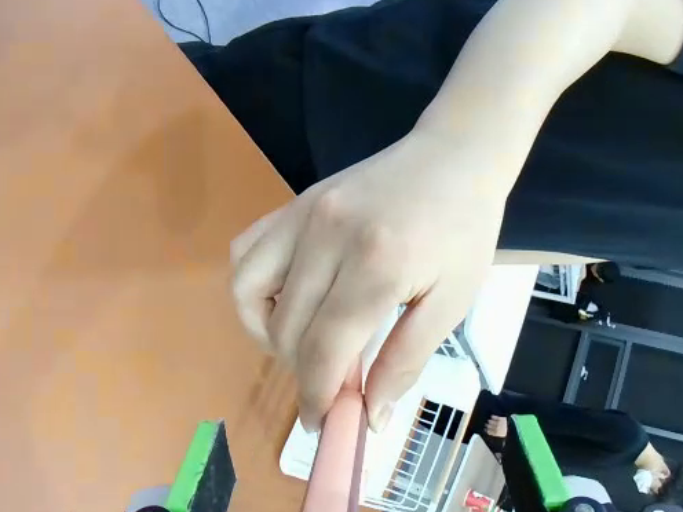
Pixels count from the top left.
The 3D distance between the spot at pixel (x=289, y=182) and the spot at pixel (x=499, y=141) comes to 0.438 meters.
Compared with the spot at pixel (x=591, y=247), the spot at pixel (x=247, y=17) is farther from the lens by 0.939 meters.
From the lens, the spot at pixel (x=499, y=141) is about 0.249 meters away.
